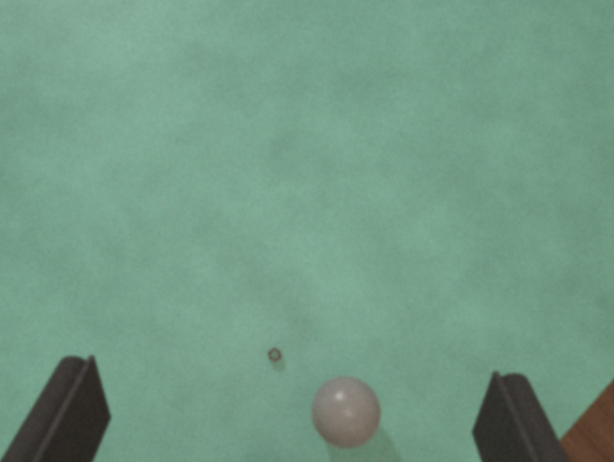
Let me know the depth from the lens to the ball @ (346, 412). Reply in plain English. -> From where the picture was taken, the ball @ (346, 412) is about 31.7 cm away.
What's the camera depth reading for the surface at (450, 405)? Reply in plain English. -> From the viewpoint of this photo, the surface at (450, 405) is 37.4 cm away.
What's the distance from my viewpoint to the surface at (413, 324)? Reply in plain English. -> In camera coordinates, the surface at (413, 324) has a depth of 38.7 cm.
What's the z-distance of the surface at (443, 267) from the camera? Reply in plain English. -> In this image, the depth of the surface at (443, 267) is roughly 40.1 cm.
